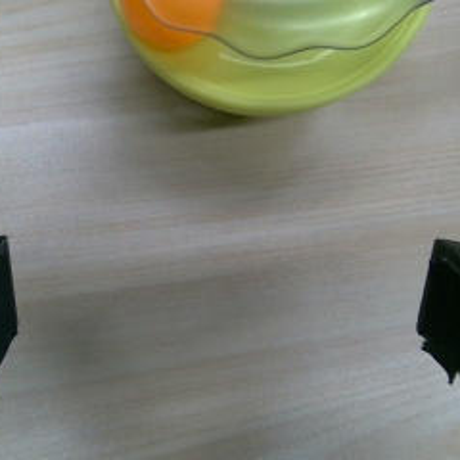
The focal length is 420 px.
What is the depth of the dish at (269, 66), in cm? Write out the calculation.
Actual span ≈ 6.4 cm
Opposite edges: (142, 57), (397, 57)
Span in the image = 397 - 142 = 255 px
Depth = focal length × actual span / span in the image = 420 × 6.4 / 255 = 10.5 cm
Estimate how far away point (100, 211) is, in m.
0.134
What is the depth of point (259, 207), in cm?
13.8
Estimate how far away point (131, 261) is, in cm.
13.1
